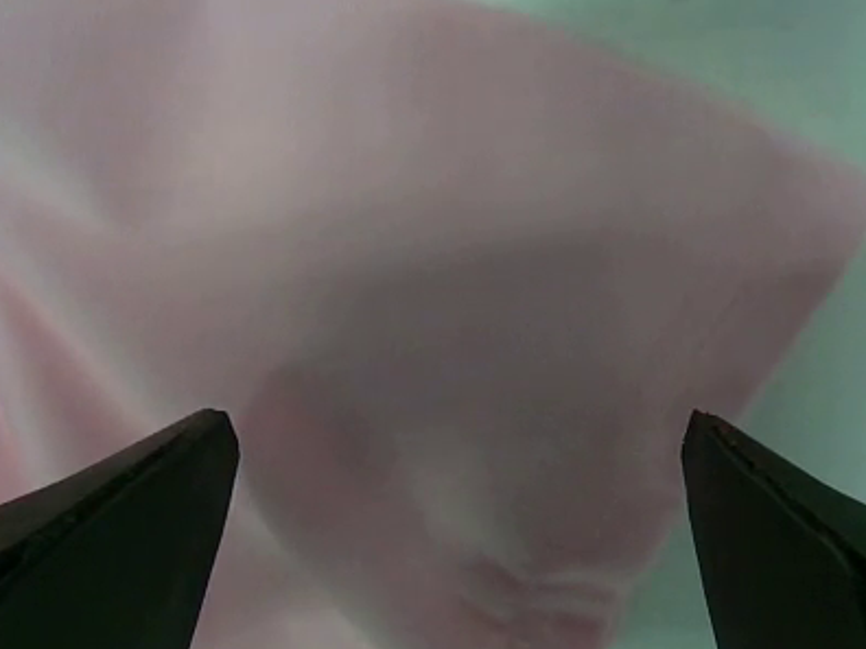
the cloth @ [147, 162] offset left or right (cm): left by 5.4
the cloth @ [147, 162] distance from lens (cm): 14.8
